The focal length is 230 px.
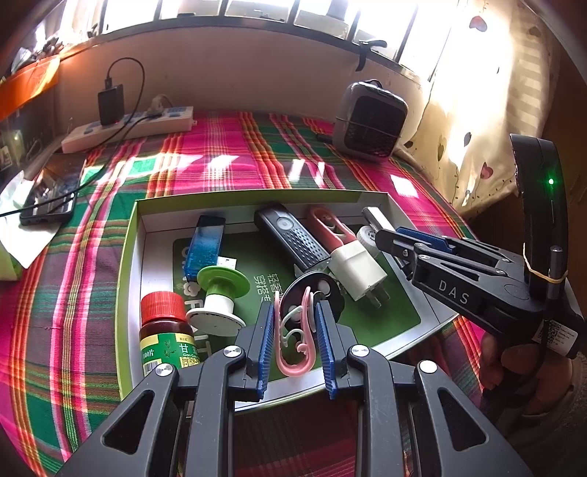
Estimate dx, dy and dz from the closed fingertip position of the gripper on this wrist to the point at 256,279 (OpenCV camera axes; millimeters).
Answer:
(-26, -13, 31)

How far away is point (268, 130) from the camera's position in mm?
361

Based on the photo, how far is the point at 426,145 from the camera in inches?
19.64

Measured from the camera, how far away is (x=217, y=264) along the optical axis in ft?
0.484

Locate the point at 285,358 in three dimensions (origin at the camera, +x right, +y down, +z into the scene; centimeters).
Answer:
(-0.5, 6.8, 12.9)

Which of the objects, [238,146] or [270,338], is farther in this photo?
[238,146]

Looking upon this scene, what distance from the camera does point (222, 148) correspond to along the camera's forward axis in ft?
0.918

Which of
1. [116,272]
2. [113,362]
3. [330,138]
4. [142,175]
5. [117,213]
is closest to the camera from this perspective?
[113,362]

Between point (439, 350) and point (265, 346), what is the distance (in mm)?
165

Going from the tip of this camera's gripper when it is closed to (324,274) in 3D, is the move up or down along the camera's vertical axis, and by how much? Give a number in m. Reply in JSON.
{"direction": "up", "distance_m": 0.019}

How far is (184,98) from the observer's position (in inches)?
13.79

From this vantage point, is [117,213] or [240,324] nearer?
[240,324]

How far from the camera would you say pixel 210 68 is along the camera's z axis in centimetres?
32.1

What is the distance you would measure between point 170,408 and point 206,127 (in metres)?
0.391

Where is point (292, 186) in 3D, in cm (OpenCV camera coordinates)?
(0.0, -7.2, 25.2)

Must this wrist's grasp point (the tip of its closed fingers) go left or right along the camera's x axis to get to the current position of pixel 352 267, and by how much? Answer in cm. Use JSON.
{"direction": "right", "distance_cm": 4.5}

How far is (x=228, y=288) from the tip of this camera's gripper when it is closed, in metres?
0.039

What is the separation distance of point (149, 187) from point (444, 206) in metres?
0.459

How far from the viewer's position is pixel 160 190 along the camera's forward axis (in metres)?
0.198

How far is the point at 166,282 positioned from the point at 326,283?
0.363ft

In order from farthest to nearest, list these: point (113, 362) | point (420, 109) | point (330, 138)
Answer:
point (420, 109) > point (330, 138) > point (113, 362)

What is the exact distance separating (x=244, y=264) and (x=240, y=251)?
0.042 feet

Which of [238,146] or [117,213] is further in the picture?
[238,146]

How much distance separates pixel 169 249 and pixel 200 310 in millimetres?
80

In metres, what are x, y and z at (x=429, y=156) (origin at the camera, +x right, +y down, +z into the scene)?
(0.375, -0.256, 0.503)

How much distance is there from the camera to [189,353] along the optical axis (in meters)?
0.093

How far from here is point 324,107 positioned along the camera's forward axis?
45.1 cm
